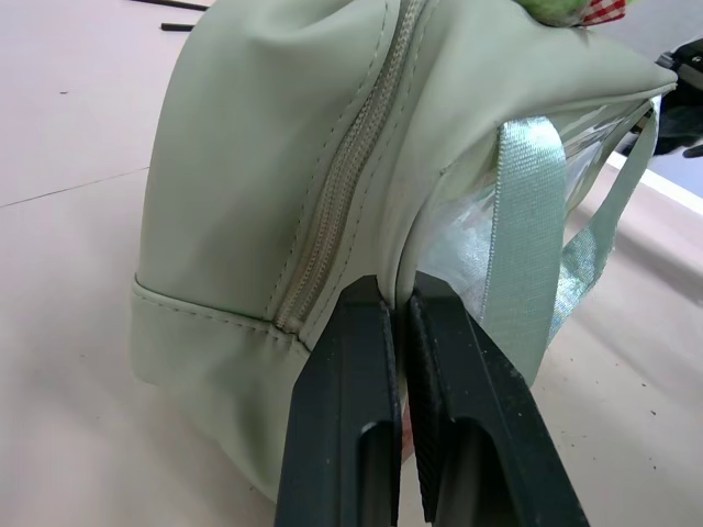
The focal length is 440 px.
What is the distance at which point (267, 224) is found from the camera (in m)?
0.110

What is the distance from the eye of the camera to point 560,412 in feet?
0.708

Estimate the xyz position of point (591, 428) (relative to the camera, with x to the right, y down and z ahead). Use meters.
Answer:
(0.119, 0.083, 0.215)

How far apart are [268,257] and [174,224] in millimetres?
26

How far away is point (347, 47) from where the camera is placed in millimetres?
92

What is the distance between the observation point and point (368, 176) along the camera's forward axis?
100 mm

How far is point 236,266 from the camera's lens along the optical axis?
114 mm

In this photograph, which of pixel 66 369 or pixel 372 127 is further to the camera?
pixel 66 369

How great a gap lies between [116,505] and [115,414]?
2.9cm

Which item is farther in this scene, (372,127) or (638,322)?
(638,322)

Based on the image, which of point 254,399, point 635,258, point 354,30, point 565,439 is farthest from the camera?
point 635,258

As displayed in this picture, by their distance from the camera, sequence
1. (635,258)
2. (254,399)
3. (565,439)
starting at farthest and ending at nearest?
(635,258) → (565,439) → (254,399)

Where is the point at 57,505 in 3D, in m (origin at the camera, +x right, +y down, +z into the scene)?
(-0.087, 0.071, 0.124)

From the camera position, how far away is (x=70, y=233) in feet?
0.640

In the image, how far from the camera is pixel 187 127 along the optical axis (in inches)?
4.16

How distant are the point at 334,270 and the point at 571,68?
0.255ft

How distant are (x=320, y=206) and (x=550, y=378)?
0.606ft

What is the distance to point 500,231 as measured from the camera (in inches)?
3.87

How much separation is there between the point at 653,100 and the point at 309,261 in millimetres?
139

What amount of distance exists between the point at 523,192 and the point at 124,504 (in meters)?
0.143

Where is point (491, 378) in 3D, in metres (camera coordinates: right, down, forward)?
(0.020, 0.017, 0.064)

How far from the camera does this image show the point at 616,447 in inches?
8.28
